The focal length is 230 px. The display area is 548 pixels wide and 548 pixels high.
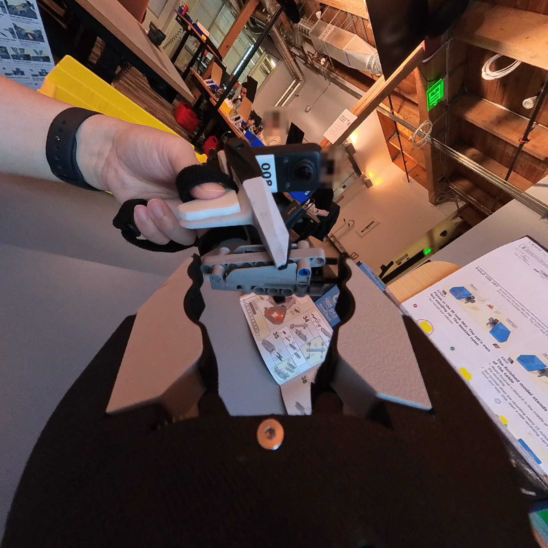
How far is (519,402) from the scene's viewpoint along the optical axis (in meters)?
0.340

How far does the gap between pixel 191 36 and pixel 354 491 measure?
682.0 cm

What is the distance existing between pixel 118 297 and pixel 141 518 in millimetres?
295

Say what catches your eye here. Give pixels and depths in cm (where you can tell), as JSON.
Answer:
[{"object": "large white printed sheet", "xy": [489, 326], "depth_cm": 38.2}, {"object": "blue box", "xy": [329, 305]}, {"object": "black wristband", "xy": [63, 145], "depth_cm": 17.5}, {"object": "open picture-step instruction booklet", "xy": [290, 335], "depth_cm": 39.0}]

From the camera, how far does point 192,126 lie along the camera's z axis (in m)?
3.885

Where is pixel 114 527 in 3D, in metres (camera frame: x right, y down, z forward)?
(-0.027, 0.043, 0.039)

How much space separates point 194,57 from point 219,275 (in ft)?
19.804

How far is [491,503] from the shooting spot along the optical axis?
44 mm

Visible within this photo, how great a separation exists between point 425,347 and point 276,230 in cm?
8.3

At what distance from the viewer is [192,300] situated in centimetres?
9.8

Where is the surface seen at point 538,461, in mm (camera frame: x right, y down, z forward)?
(363, 257, 315)

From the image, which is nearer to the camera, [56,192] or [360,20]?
[56,192]

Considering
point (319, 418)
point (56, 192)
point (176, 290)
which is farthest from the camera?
point (56, 192)

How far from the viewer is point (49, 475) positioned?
0.156 feet

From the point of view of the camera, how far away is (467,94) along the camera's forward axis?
138.72 inches

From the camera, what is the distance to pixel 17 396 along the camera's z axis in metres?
0.172

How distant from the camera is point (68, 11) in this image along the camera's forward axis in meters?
1.620

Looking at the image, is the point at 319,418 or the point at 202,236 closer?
the point at 319,418
